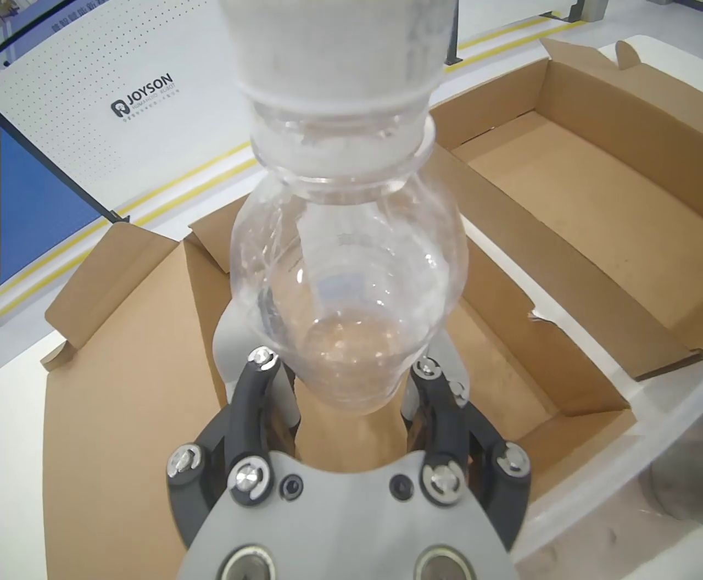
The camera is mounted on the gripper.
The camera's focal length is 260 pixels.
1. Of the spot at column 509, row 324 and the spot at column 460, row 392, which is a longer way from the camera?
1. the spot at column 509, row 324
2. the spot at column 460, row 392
1
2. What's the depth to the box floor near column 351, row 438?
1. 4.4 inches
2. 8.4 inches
2
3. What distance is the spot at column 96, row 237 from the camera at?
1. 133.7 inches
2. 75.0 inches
2
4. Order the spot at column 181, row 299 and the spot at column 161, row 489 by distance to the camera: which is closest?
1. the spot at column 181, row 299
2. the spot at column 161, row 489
2
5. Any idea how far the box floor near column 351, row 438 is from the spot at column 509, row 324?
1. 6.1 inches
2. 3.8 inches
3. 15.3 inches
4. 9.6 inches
1
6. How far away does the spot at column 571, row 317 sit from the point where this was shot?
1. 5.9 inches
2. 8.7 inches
2
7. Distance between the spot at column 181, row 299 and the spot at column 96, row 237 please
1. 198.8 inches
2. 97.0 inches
2
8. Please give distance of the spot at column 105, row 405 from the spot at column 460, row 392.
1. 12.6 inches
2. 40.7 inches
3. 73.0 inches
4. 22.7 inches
1
